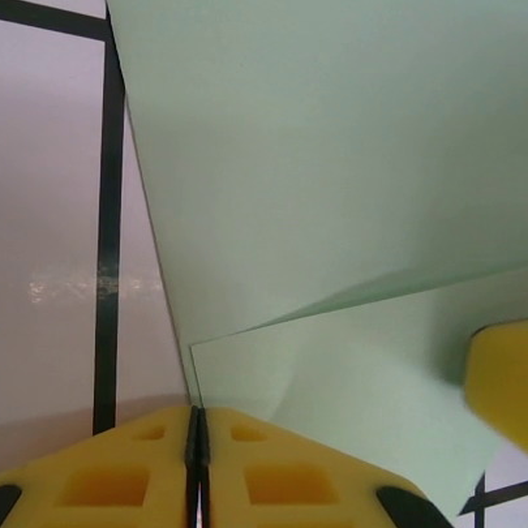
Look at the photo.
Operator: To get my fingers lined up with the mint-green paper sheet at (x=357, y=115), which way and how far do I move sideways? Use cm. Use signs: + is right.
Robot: 4
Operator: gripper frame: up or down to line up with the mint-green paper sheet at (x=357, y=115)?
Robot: up
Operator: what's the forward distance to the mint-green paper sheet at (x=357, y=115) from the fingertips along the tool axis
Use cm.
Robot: 5
